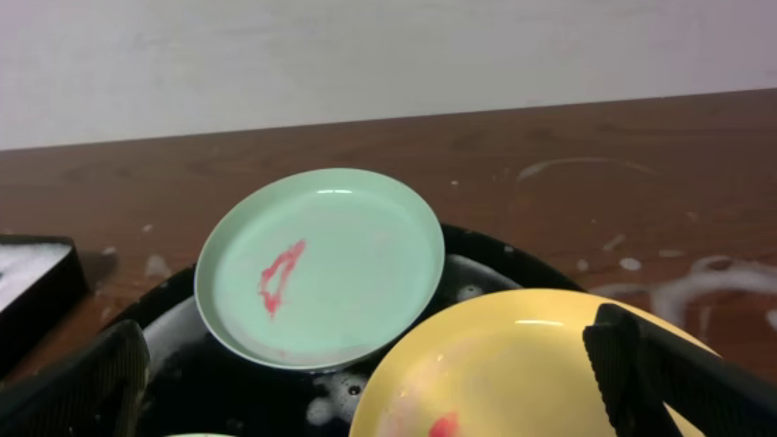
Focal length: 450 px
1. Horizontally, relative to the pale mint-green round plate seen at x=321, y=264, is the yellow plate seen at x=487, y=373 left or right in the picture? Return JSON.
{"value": "right"}
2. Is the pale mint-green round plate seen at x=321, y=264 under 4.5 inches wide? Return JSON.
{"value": false}
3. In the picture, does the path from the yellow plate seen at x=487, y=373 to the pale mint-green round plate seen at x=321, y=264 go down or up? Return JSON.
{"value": "up"}
